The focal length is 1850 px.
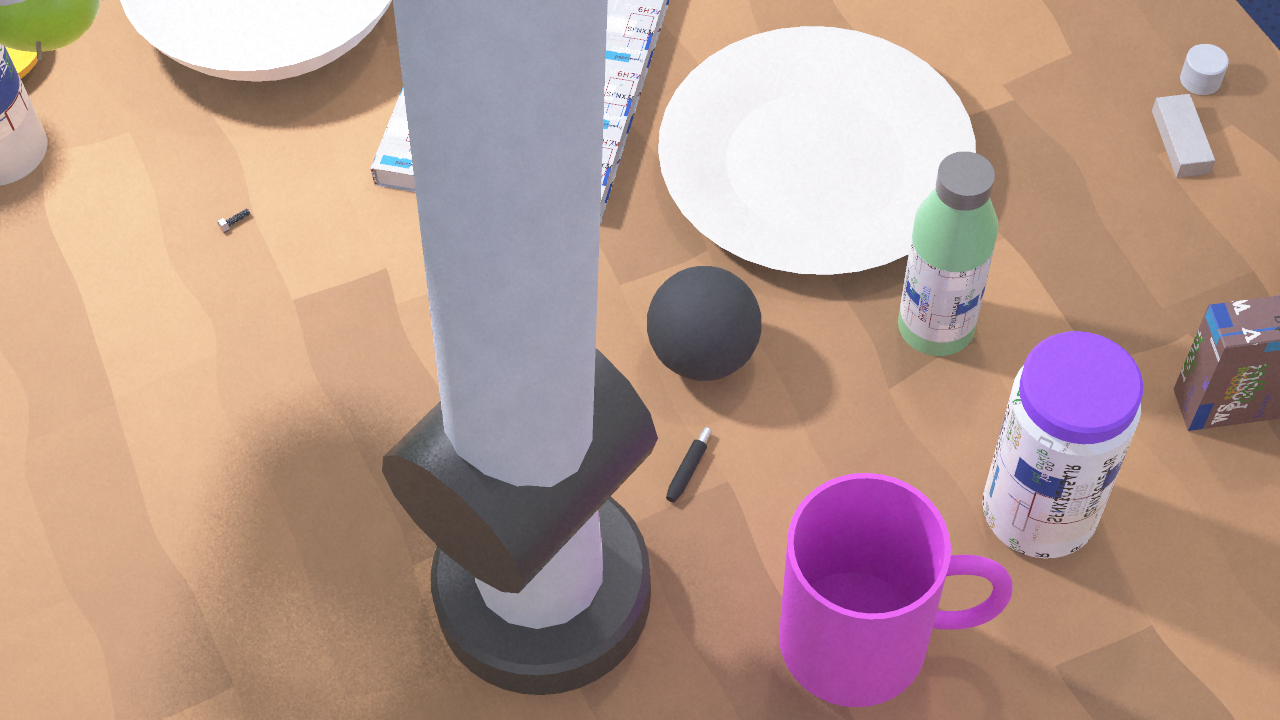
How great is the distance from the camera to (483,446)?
31.63 inches

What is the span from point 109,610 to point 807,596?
0.395 metres

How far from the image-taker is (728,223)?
44.62 inches

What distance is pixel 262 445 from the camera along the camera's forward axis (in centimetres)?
107.3

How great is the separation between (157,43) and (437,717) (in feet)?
1.565

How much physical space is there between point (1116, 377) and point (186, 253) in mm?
573

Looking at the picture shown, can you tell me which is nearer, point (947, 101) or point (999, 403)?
point (999, 403)

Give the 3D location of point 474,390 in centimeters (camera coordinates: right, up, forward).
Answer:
(-6.8, -1.3, 76.1)

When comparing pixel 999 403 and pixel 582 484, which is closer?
pixel 582 484

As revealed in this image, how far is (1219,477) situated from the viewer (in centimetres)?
104.5

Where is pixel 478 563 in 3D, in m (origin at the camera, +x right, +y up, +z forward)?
(-0.077, -0.097, 0.876)

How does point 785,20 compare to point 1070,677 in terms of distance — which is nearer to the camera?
point 1070,677

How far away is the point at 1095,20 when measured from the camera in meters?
1.231

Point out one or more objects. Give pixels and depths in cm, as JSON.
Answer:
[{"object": "cylinder", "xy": [1204, 69], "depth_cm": 117.8}, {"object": "plug", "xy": [688, 466], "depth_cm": 104.8}]

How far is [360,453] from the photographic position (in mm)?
1069

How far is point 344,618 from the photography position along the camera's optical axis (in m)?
1.013

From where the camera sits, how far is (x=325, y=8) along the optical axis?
1250mm

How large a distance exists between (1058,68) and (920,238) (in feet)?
0.852
